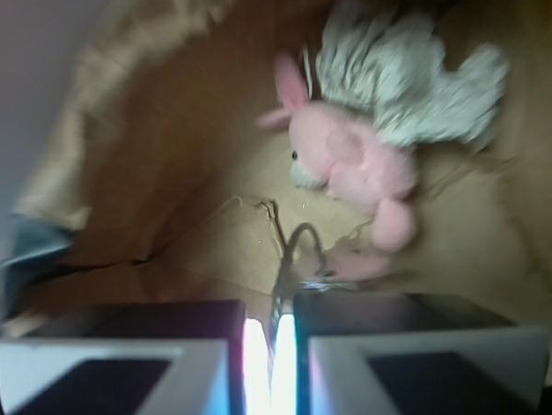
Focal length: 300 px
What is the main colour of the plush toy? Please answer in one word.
Pink
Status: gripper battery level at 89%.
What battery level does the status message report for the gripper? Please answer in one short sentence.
The reported gripper battery level is 89%.
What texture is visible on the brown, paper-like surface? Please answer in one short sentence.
The brown surface appears creased and wrinkled.
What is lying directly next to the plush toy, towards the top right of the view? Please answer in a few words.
A white, stringy, fluffy item
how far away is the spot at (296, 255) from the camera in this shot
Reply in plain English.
Looks like 17.4 cm.
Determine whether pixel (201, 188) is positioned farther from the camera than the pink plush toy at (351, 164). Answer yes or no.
Yes.
